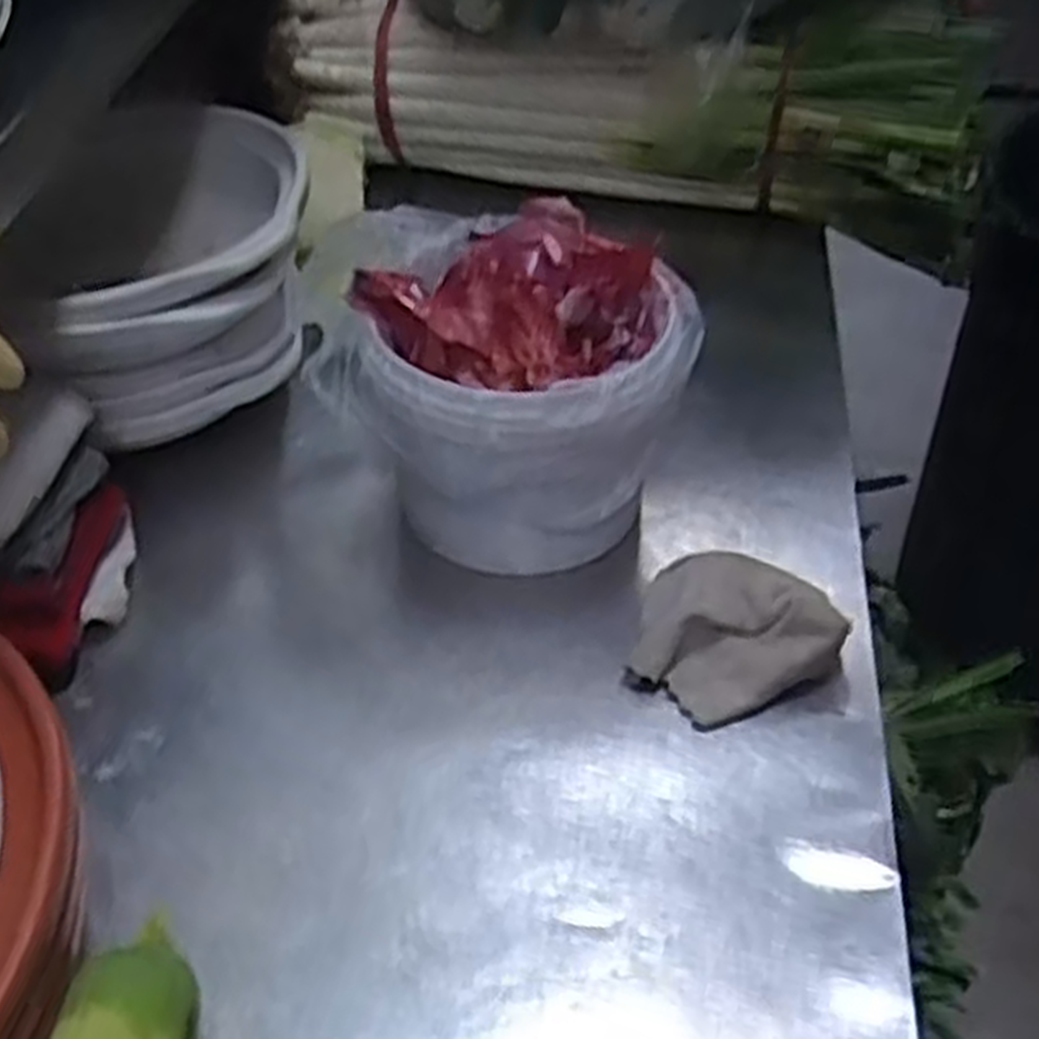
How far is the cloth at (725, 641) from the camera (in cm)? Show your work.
Opposite edges: (636, 640), (846, 640)
Real span: about 13.0 cm
Span in pixels = 846 - 636 = 210 px
Focal length: about 1230 px
Depth = focal length * real span / span in pixels = 1230 * 13.0 / 210 = 76.1 cm
